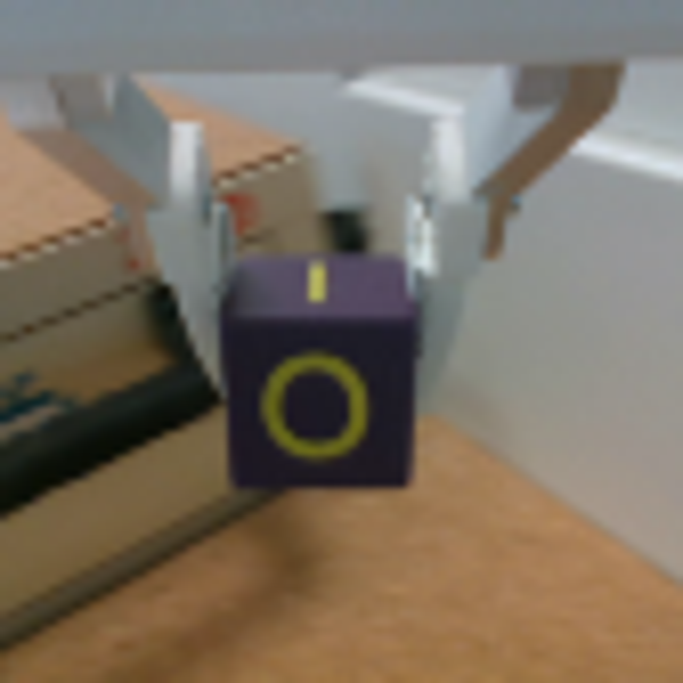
- Work out how far the purple block near (329, 386) is from the camera's viewpoint.
- About 17.5 cm.
- How far is the spot at pixel (313, 361) from where the picture was taken?
- It's roughly 17.1 cm from the lens.
- Would you say the spot at pixel (28, 491) lies more than 60 cm from where the camera is? (Y/N)
- N
- i need the depth for the spot at pixel (532, 215)
- Close to 38.1 cm.
- I'm wondering how far the spot at pixel (597, 467) is from the purple block near (329, 386).
- Around 27.4 cm, point to point.
- Find the distance between the spot at pixel (613, 597) and the camera.
- The spot at pixel (613, 597) sits about 39.7 cm away.
- I need to know: is the spot at pixel (426, 556) over 70 cm from the camera? (Y/N)
- N
